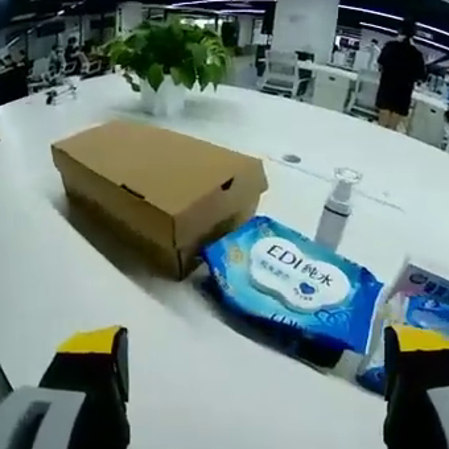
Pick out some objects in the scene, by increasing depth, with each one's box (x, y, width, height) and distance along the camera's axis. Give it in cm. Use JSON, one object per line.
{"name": "brown cardboard box", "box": [52, 120, 216, 159], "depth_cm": 26.1}
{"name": "blue tissue pack", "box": [203, 217, 179, 136], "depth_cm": 26.8}
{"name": "green potted plant", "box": [104, 21, 127, 94], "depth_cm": 64.2}
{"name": "white office chair", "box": [408, 100, 37, 48], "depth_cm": 242.0}
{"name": "white office chair", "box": [347, 71, 32, 50], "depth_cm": 287.9}
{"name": "white office chair", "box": [260, 50, 40, 49], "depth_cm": 319.8}
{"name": "white office chair", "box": [28, 57, 22, 37], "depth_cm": 402.6}
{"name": "white office chair", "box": [77, 52, 26, 25], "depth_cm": 465.4}

